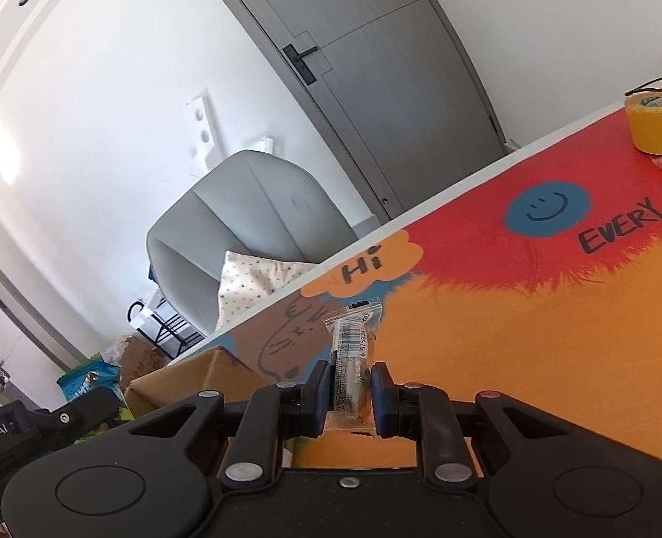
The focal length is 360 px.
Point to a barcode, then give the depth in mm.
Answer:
(351, 345), 137 mm

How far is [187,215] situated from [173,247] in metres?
0.096

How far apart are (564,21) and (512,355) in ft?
3.333

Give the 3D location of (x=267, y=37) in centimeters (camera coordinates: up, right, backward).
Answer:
(109.7, -31.5, -141.3)

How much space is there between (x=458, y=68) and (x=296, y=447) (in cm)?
183.1

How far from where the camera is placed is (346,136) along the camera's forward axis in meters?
1.700

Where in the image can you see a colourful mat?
[553,327]

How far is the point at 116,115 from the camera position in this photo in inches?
60.65

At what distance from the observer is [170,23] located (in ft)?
4.341

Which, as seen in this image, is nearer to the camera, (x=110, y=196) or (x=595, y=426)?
(x=595, y=426)

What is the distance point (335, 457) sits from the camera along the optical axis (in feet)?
0.785

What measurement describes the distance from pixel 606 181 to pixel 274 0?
5.475 feet

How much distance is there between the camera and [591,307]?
0.201 meters

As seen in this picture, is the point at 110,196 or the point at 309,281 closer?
the point at 309,281

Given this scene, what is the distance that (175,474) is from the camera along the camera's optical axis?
51mm

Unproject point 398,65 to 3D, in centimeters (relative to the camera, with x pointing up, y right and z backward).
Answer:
(99.7, 31.4, -151.8)

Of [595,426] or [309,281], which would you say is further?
[309,281]

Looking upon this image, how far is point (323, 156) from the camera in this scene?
1.763 metres

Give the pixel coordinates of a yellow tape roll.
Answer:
[658, 124]

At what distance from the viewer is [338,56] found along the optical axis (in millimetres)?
1485
